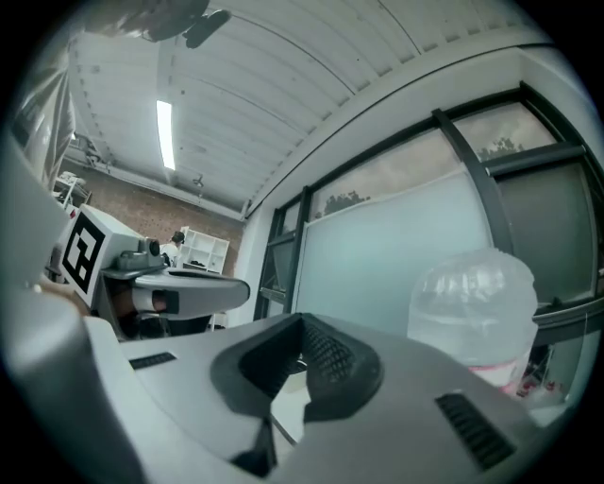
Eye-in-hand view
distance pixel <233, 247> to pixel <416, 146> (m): 3.4
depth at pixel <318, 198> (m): 1.8
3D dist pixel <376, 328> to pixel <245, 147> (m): 2.4
